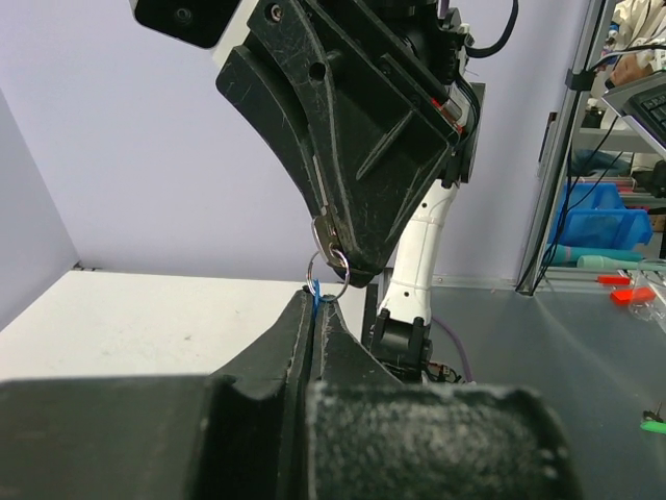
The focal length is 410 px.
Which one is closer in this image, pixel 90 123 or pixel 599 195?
pixel 90 123

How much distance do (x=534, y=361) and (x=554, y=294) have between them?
20.2 cm

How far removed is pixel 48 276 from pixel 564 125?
1.07 meters

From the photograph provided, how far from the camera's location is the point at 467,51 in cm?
29.4

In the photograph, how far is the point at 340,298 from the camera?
2.715 feet

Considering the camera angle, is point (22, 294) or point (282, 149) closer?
point (282, 149)

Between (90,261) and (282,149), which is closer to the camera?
(282,149)

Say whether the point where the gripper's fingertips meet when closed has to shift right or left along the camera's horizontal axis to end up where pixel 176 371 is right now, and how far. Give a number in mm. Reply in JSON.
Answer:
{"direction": "left", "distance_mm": 255}

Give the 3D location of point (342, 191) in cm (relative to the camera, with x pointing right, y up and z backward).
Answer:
(0.4, 2.2, -14.1)

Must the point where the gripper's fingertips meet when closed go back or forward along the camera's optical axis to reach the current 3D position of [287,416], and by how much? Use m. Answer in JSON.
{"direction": "back", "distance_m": 0.106}

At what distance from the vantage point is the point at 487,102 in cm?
66.6

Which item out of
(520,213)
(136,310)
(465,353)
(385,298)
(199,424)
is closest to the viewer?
(199,424)

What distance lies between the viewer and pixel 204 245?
91.6 cm

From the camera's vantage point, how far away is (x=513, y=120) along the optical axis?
0.68 meters

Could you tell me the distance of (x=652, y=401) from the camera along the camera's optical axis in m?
0.60

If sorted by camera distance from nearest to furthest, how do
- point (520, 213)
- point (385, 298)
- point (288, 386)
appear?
point (288, 386)
point (385, 298)
point (520, 213)

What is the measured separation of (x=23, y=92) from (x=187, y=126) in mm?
333

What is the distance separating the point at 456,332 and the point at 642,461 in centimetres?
30.3

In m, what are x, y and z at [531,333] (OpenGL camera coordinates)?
(0.357, -0.141, -0.724)

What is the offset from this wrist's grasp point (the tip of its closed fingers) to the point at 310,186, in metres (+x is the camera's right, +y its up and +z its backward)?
(-0.003, 0.043, -0.006)

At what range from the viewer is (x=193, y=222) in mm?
887

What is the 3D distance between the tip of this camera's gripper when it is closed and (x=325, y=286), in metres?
0.72

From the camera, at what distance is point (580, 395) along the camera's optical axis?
0.62m

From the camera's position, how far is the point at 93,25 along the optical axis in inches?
27.31

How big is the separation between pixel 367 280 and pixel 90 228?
990mm

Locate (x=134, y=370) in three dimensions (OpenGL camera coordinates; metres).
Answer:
(-0.333, -0.196, -0.690)

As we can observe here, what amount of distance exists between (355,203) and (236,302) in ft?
2.38
